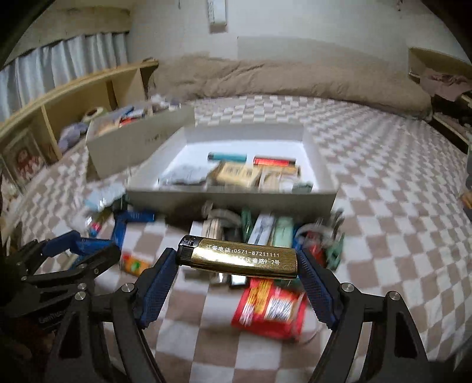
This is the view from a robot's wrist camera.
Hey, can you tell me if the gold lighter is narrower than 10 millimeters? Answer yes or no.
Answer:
No
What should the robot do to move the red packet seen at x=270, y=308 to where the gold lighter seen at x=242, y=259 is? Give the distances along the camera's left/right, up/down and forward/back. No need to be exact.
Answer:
Left by 28 millimeters / up by 64 millimeters / back by 39 millimeters
